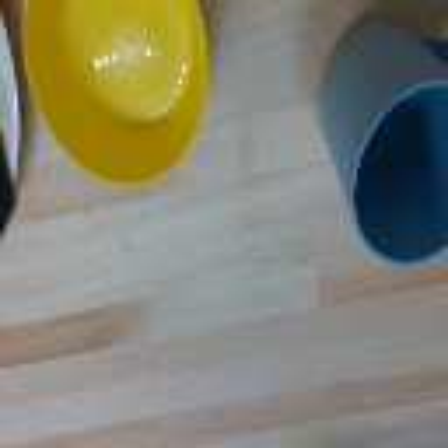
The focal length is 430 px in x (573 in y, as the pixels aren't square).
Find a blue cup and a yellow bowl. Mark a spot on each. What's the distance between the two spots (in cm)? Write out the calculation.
Blue cup: pixel (400, 148), depth ≈ 29.5 cm
Yellow bowl: pixel (120, 78), depth ≈ 29.4 cm
Difference across the image ≈ 19.3 cm
Depth difference = 29.5 − 29.4 = 0.1 cm
Straight-line distance = √(difference across the image² + depth difference²) = √(19.3² + 0.1²) = 19.3 cm
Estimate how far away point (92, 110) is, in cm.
29.4
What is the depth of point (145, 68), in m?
0.292
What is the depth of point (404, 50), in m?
0.232
